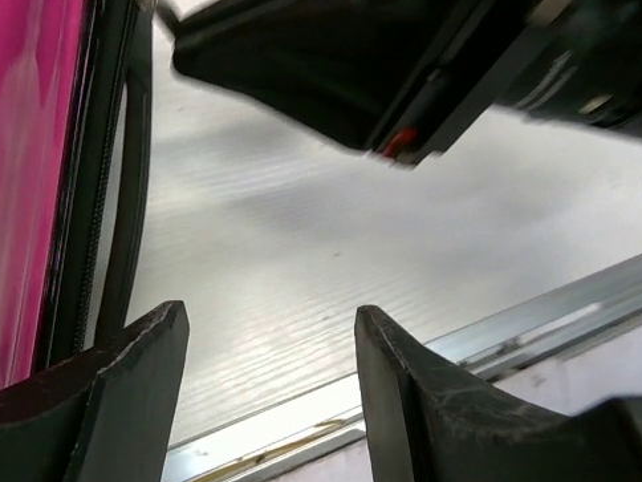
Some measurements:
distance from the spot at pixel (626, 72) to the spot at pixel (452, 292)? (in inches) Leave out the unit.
7.1
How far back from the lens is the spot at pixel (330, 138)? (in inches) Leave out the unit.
8.0
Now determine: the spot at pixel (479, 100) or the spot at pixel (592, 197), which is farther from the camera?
spot at pixel (592, 197)
